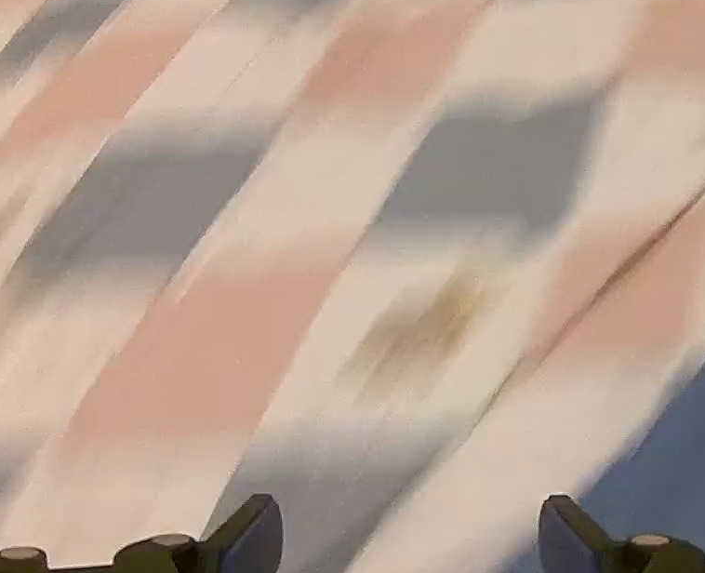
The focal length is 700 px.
The range from the camera to the point at 452,378 is 37.2 centimeters.
Between the point at 675,409 and the point at 616,73, the one that comes first in depth is the point at 675,409.
The segment joining the point at 452,378 and the point at 675,409 has a length of 12.3 centimeters.
The camera's distance to the point at 697,328 comes out to 37.1 centimeters.
Seen from the camera, the point at 453,199 lies at a depth of 42.6 centimeters.
